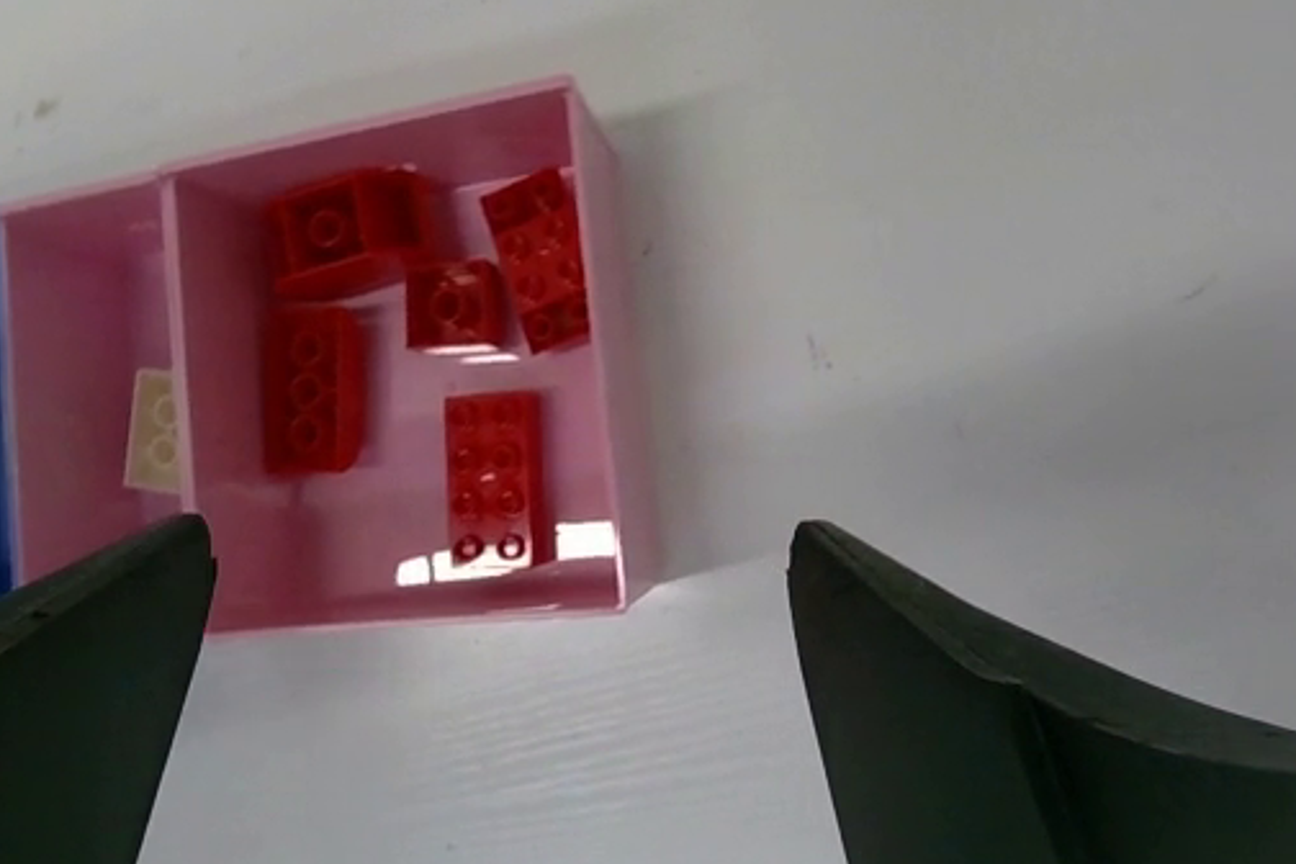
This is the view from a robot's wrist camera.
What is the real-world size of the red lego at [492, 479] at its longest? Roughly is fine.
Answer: Roughly 6 cm
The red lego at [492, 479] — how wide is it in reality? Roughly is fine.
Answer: Roughly 4 cm
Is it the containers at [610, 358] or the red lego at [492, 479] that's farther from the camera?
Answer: The red lego
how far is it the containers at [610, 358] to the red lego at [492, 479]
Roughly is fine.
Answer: Roughly 8 cm
